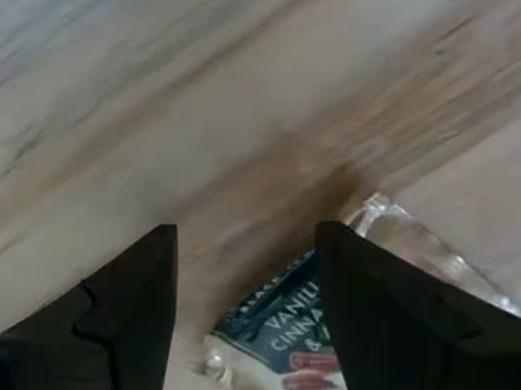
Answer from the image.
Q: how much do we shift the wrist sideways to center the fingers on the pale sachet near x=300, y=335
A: right 0.014m
